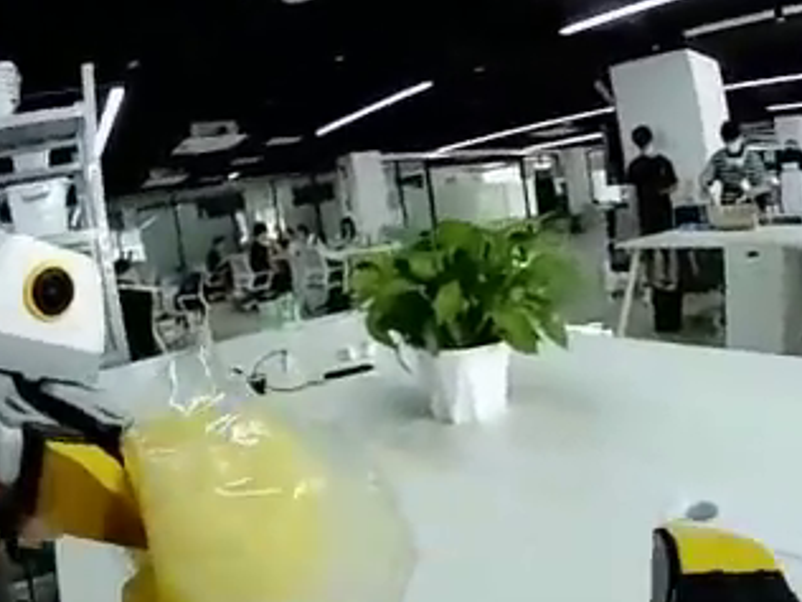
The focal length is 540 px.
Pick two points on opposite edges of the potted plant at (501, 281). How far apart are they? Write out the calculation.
Real size ~ 27.6 cm
Endpoints: (415, 349), (551, 243)
Size in the image = sqrt((551 - 415)**2 + (349 - 243)**2) = 172 px
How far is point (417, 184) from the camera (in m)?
5.725
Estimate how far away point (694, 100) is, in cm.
395.3
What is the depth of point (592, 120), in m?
5.355
